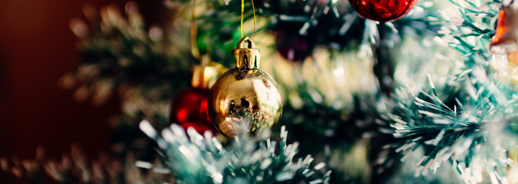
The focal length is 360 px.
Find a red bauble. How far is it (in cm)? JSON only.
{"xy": [192, 110], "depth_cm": 17.8}
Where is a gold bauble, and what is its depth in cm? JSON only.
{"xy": [244, 96], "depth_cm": 13.5}
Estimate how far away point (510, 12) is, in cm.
11.4
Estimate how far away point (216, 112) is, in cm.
13.9
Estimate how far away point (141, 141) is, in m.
0.246
